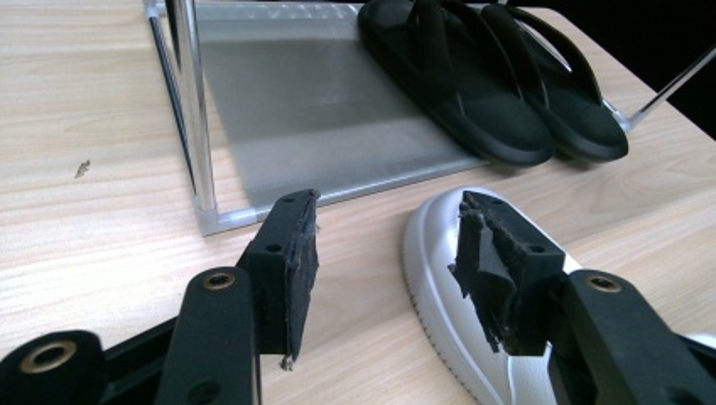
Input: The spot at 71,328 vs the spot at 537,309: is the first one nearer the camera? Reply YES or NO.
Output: NO
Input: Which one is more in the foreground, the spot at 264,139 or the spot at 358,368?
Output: the spot at 358,368
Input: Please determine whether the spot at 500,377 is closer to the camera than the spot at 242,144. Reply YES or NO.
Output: YES
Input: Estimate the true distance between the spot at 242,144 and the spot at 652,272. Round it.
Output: around 36 centimeters
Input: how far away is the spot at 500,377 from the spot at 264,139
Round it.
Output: around 23 centimeters
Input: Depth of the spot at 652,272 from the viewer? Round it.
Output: around 31 centimeters
